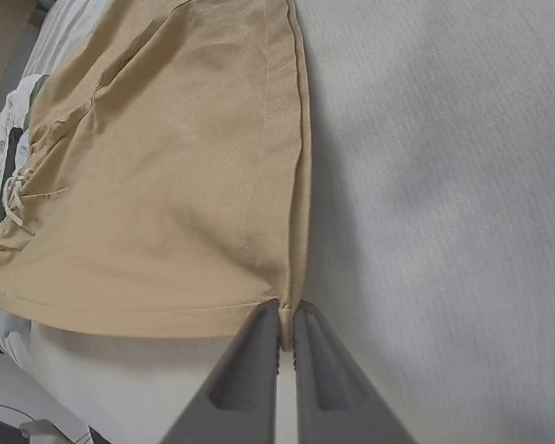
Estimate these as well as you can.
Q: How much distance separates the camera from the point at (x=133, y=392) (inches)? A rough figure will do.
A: 8 in.
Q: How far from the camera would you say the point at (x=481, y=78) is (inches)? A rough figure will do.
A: 4 in.
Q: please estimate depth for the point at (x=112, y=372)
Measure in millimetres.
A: 222 mm.
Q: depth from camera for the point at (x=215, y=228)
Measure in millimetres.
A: 134 mm.
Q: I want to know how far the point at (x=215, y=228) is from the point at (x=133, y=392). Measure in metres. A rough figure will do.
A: 0.18 m.
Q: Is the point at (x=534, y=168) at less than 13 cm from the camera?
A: Yes.
